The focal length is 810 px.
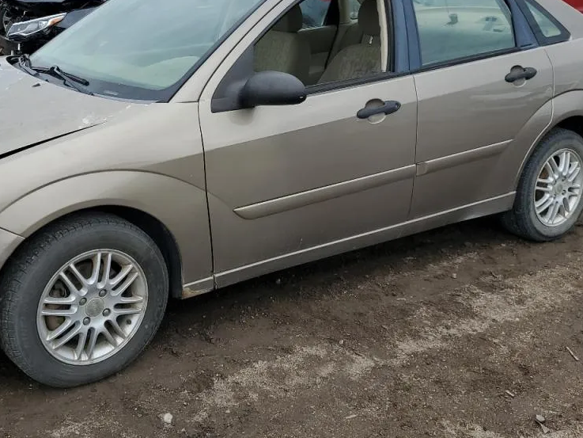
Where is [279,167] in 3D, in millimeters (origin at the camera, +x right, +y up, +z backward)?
(-53, 228, -3575)

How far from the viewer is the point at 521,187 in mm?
4726

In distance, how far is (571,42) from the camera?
15.6ft

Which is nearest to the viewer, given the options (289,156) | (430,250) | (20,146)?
(20,146)

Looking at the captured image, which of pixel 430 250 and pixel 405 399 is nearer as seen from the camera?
pixel 405 399

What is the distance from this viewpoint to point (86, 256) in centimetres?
313

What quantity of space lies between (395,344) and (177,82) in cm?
154

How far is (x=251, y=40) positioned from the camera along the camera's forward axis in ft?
11.6

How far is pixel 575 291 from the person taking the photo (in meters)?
4.37

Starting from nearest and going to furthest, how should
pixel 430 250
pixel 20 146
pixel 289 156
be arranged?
pixel 20 146
pixel 289 156
pixel 430 250

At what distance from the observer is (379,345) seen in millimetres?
3746

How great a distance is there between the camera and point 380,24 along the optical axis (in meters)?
4.07

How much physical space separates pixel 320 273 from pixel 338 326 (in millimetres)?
611

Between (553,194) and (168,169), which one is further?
(553,194)

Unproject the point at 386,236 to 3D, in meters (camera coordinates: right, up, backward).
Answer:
(0.48, -0.09, -4.19)

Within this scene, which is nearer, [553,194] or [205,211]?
[205,211]

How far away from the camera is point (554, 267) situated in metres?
4.68

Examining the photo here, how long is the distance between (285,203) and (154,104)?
2.49 ft

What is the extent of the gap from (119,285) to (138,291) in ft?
0.31

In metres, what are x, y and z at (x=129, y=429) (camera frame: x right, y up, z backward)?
(-0.61, -0.79, -3.06)

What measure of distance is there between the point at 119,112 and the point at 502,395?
1.94m

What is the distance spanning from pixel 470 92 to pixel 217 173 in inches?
60.6

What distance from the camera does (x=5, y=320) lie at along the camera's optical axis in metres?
3.02
